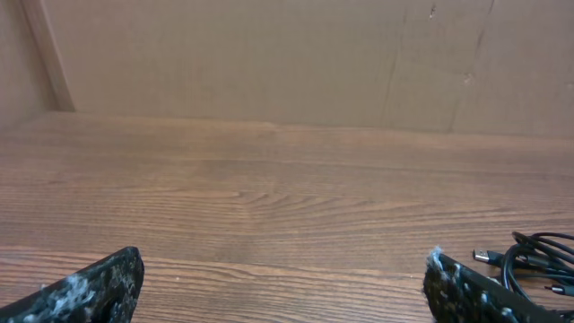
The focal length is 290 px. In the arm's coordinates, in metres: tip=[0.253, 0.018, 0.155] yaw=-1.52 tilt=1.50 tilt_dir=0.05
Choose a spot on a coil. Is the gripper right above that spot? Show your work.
Coil: at (536, 256)
Where the gripper would land: below the image
Error right in the image ~ 0.245 m
Error up in the image ~ 0.131 m
Image right, in the arm's axes = (cos(yaw), sin(yaw)) = (cos(-1.52), sin(-1.52)) = (0.051, -0.999)
Image up, in the arm's axes = (-sin(yaw), cos(yaw)) = (0.999, 0.051)
Move = error right * image right + error up * image up = 0.245 * (0.051, -0.999) + 0.131 * (0.999, 0.051) = (0.143, -0.238) m
Target = tip + move = (0.253, 0.018) + (0.143, -0.238) = (0.396, -0.220) m
Distance to move = sqrt(0.143**2 + (-0.238)**2) = 0.278 m
Lined up (within 0.02 m)? 0.278 >= 0.02, so no
